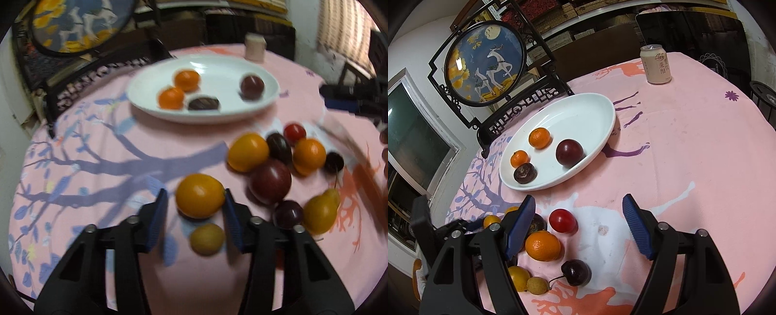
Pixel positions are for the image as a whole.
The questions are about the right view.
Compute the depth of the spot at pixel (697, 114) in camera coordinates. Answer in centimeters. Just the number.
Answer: 17.9
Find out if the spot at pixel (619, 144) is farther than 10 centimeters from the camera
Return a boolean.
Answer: true
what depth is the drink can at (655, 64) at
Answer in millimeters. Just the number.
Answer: 246
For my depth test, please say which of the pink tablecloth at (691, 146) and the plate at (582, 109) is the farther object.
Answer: plate
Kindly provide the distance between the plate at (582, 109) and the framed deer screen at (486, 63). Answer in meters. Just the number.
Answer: 0.363
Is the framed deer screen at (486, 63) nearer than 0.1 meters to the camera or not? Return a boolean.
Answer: false
